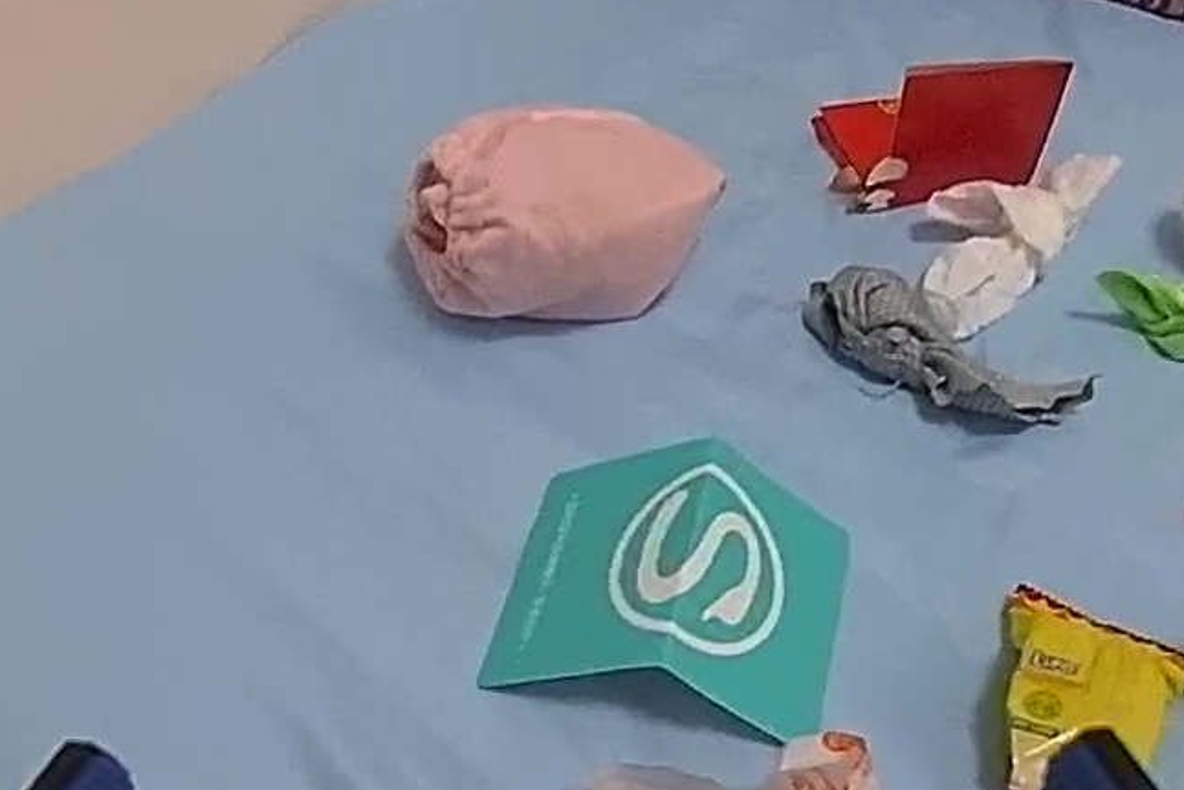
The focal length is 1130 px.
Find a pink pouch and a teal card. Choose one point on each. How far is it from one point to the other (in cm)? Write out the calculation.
Pink pouch: pixel (563, 217), depth ≈ 41.4 cm
Teal card: pixel (673, 583), depth ≈ 32.2 cm
Difference across the image ≈ 12.9 cm
Depth difference = 41.4 - 32.2 = 9.2 cm
Straight-line distance = sqrt(difference across the image^2 + depth difference^2) = sqrt(12.9^2 + 9.2^2) = 15.8 cm
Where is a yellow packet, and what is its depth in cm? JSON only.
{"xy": [1076, 699], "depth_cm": 30.6}
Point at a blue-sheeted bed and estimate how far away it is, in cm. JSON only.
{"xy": [142, 515], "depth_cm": 39.3}
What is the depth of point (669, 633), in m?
0.311
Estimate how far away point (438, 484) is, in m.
0.399
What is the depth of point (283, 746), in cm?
32.5
